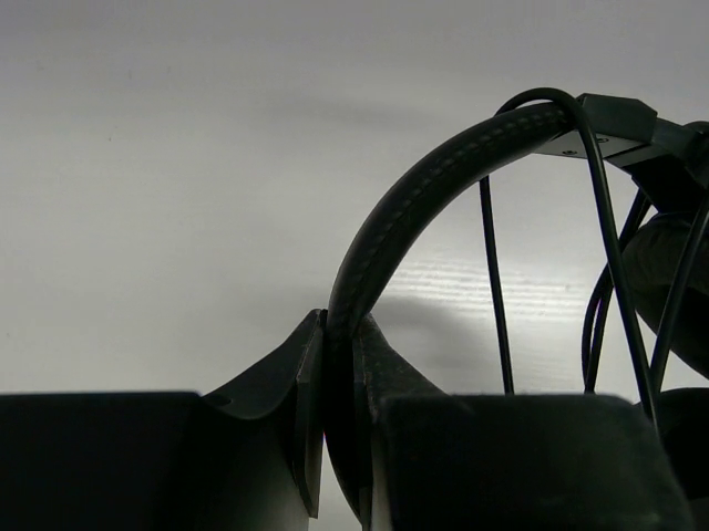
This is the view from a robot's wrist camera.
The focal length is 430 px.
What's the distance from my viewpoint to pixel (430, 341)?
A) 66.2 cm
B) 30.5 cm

B

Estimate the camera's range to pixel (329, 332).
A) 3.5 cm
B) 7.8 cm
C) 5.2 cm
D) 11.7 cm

D

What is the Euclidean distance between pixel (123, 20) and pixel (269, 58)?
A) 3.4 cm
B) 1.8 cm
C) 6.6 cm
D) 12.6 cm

D

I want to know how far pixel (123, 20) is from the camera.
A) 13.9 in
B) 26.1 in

A

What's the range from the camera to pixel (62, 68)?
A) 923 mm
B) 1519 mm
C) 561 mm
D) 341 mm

D

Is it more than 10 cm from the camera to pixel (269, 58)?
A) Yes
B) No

A

